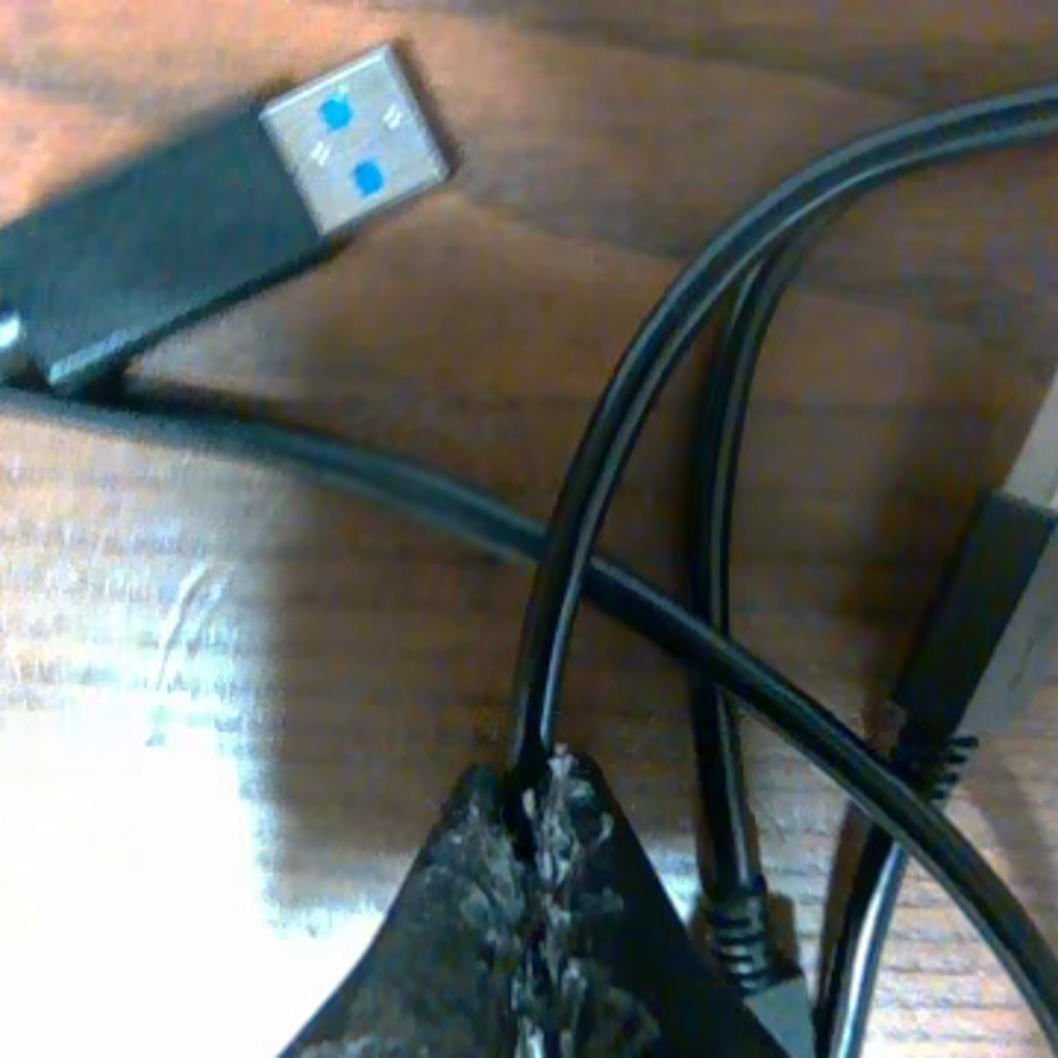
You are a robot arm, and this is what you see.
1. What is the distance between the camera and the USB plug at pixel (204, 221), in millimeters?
about 83 millimeters
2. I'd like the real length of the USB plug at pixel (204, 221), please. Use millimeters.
about 40 millimeters
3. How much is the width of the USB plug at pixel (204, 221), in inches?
about 0.6 inches
